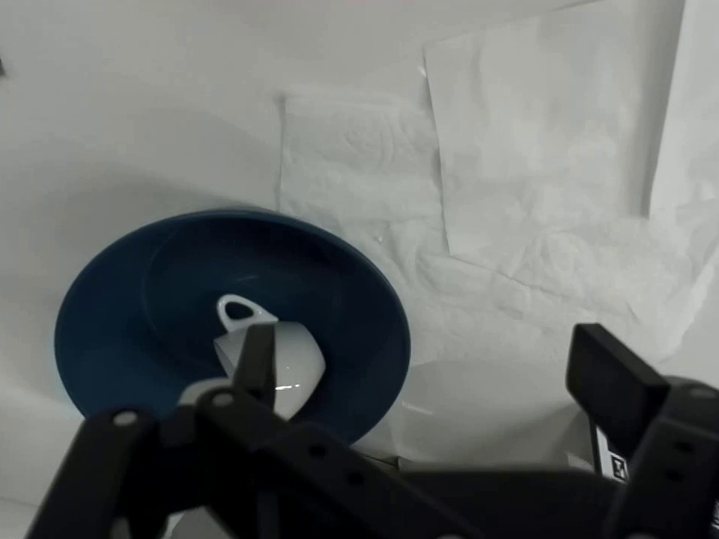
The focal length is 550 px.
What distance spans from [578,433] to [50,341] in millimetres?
391

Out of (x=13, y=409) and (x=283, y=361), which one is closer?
(x=283, y=361)

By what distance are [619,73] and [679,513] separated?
0.260 m

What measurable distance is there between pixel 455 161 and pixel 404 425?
21.1 cm

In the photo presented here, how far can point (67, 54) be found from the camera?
245mm

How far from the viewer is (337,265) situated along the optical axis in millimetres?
314

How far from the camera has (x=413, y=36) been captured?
0.860 feet

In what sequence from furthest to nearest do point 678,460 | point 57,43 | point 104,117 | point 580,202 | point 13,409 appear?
point 13,409 → point 580,202 → point 104,117 → point 57,43 → point 678,460

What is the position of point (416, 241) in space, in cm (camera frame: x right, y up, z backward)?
(3.3, 1.6, -32.4)

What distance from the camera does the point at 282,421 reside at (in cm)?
10.4

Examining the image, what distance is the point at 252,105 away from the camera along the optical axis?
0.882ft

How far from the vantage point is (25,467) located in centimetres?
38.8

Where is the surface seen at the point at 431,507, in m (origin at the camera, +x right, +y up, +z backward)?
(0.010, -0.033, -0.076)

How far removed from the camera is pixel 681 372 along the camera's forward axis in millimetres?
418

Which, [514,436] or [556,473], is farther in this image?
[514,436]

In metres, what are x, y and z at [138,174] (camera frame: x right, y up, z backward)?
(-0.116, 0.050, -0.280)

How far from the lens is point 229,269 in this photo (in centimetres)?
31.5

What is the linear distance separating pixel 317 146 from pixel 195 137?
0.204 feet

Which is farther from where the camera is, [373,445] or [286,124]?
[373,445]

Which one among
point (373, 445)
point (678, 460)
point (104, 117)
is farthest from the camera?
point (373, 445)

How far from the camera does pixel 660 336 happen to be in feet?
1.289

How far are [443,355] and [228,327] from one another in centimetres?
14.9
